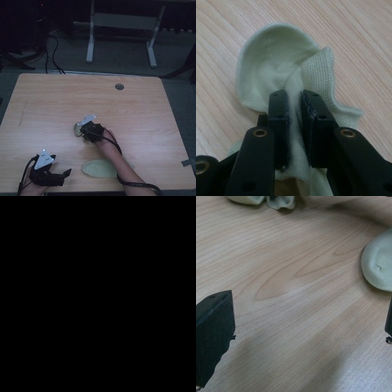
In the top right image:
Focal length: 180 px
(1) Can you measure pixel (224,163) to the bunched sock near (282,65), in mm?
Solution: Looks like 66 millimeters.
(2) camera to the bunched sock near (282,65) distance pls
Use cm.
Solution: About 10.7 centimeters from the camera.
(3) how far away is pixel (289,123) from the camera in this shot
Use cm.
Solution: I'd say 8.3 centimeters.
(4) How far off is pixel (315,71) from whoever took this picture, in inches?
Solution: About 3.9 inches from the camera.
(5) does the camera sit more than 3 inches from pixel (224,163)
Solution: no
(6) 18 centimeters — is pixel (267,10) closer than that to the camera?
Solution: yes
